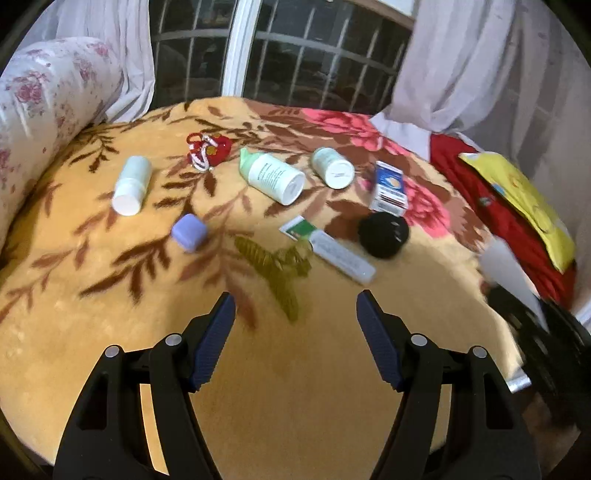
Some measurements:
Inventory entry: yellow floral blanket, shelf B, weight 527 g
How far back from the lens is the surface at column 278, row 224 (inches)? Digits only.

10.2

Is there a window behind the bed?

Yes, there is a window with bars behind it.

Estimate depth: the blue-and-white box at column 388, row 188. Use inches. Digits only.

12.6

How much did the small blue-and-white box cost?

Can't tell from the photo

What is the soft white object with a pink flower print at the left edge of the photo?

A pillow

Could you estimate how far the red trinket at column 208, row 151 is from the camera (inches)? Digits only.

10.9

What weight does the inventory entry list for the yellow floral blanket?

The entry lists a weight of 527 g.

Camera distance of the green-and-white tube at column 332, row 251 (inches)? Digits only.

9.1

